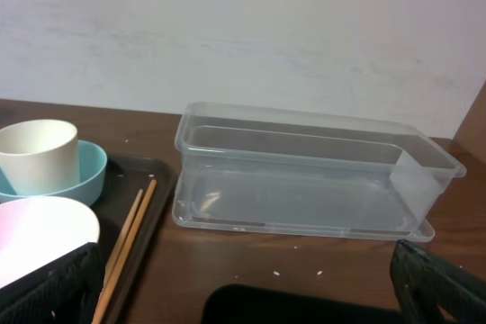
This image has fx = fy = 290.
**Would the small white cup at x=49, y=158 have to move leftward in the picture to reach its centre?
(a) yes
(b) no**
b

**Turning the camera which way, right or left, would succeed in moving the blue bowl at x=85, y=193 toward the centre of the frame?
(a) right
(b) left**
b

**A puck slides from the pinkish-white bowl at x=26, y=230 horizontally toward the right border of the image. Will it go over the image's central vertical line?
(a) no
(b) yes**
b

